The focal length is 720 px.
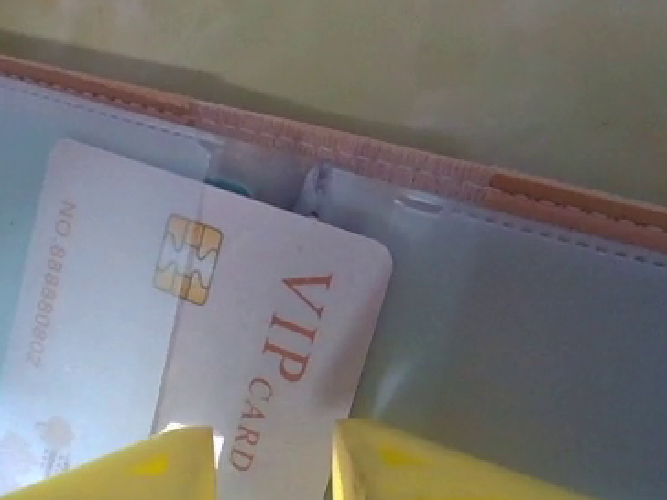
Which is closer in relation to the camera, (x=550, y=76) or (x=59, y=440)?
(x=550, y=76)

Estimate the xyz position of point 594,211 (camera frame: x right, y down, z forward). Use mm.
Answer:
(32, -5, 92)

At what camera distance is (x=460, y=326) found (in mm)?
97

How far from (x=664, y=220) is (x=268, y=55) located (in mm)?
57

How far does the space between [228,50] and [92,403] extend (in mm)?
61

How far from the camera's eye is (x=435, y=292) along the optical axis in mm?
98

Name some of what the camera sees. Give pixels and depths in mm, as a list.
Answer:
- card holder [585,358]: 94 mm

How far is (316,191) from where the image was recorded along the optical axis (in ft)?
0.331

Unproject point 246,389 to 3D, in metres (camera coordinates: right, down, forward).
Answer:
(-0.013, 0.020, 0.107)

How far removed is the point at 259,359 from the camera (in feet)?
0.347

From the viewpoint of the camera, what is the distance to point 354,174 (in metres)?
0.099

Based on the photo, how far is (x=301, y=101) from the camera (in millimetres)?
104

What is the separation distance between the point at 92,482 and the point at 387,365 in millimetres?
42

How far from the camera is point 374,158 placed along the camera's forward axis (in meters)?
0.098

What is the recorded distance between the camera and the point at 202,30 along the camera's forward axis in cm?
10.7
